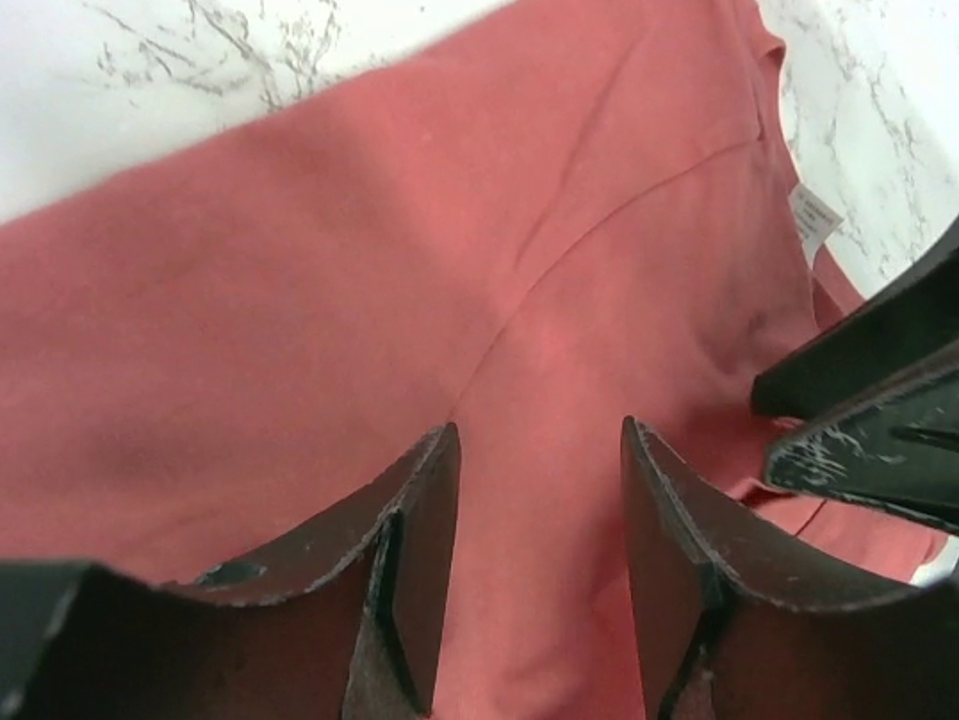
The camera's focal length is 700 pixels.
Is the white tag seen at (x=817, y=220) left or right of the robot hand?
right
How much left-right adjustment before the fingers are lined up with the cloth seen at (x=521, y=234)?
left by 0.2 inches
Along the approach direction, how far is the white tag seen at (x=817, y=220) past the fingertips?
6.1 inches
How much more forward travel do the fingers need to be level with the cloth seen at (x=521, y=234)?
3.5 inches
